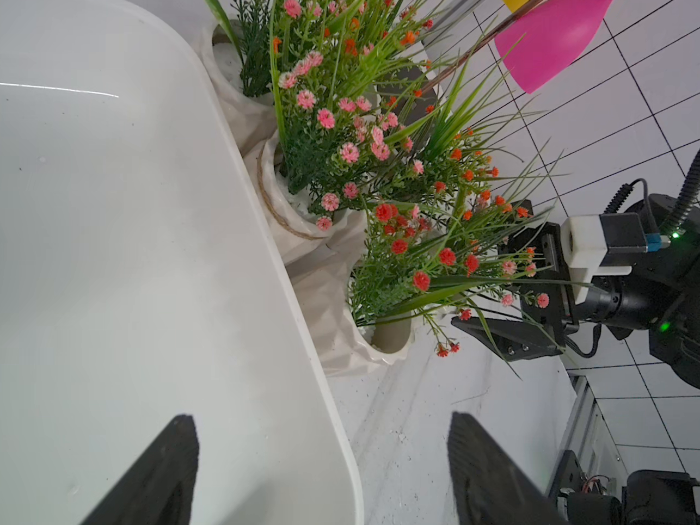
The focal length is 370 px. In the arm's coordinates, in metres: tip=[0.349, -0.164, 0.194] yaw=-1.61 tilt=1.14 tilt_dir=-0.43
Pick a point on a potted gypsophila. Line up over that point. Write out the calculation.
Potted gypsophila: pixel (434, 260)
Spot straight below the gripper: (124, 441)
Gap right in the image ≈ 0.108 m
Gap up in the image ≈ 0.084 m
Image right, in the arm's axes = (cos(yaw), sin(yaw)) = (cos(-1.61), sin(-1.61)) = (-0.039, -0.999)
Image up, in the arm's axes = (-sin(yaw), cos(yaw)) = (0.999, -0.039)
Move = gap right × image right + gap up × image up = 0.108 × (-0.039, -0.999) + 0.084 × (0.999, -0.039) = (0.080, -0.111) m
Goal = tip + move = (0.349, -0.164) + (0.080, -0.111) = (0.429, -0.275) m
Length of the move = √(0.080² + (-0.111)²) = 0.137 m
Lined up to begin with (within 0.02 m)? 0.137 ≥ 0.02, so no
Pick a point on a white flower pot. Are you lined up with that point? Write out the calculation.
White flower pot: pixel (249, 113)
Spot straight below the gripper: (124, 441)
Gap right in the image ≈ 0.017 m
Gap up in the image ≈ 0.192 m
Image right, in the arm's axes = (cos(yaw), sin(yaw)) = (cos(-1.61), sin(-1.61)) = (-0.039, -0.999)
Image up, in the arm's axes = (-sin(yaw), cos(yaw)) = (0.999, -0.039)
Move = gap right × image right + gap up × image up = 0.017 × (-0.039, -0.999) + 0.192 × (0.999, -0.039) = (0.191, -0.024) m
Goal = tip + move = (0.349, -0.164) + (0.191, -0.024) = (0.540, -0.188) m
Length of the move = √(0.191² + (-0.024)²) = 0.193 m
Lined up (within 0.02 m)? 0.193 ≥ 0.02, so no
